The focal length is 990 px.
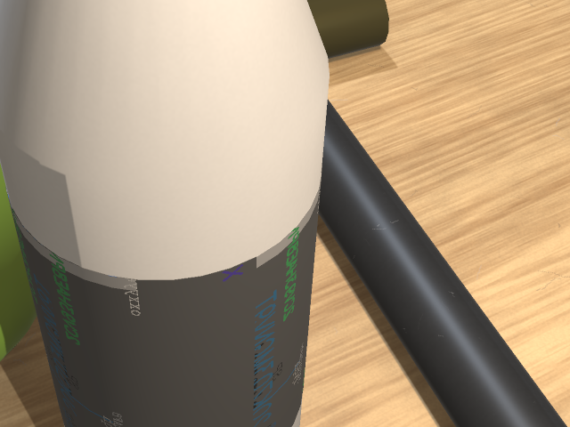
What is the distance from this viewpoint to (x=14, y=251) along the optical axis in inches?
10.07

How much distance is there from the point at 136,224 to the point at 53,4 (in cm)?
3.7

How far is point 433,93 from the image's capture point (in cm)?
38.6

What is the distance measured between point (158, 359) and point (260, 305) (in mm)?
22

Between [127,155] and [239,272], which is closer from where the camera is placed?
[127,155]

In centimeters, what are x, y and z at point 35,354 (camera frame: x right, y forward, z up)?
(-7.5, 29.6, -4.2)

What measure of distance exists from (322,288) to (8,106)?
17.5 cm

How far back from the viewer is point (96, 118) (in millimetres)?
149

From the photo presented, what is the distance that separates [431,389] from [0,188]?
13.6 cm

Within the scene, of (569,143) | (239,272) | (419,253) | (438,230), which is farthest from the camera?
(569,143)

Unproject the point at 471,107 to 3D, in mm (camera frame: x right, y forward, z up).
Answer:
(72, 381, 41)

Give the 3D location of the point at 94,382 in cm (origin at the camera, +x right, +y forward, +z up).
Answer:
(-3.8, 19.9, -3.4)

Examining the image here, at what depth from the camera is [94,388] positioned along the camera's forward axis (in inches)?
7.89

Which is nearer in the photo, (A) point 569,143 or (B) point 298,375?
(B) point 298,375

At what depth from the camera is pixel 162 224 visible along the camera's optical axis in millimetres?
160

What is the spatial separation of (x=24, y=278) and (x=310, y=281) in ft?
0.301

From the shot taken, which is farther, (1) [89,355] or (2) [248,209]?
(1) [89,355]

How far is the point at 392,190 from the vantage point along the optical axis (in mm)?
317

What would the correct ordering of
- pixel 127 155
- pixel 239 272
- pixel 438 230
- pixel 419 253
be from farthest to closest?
pixel 438 230 > pixel 419 253 > pixel 239 272 > pixel 127 155

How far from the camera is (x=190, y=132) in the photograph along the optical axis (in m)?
0.150

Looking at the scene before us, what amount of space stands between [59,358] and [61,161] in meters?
0.063

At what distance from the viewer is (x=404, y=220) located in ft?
1.002

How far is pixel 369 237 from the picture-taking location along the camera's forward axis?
303 millimetres
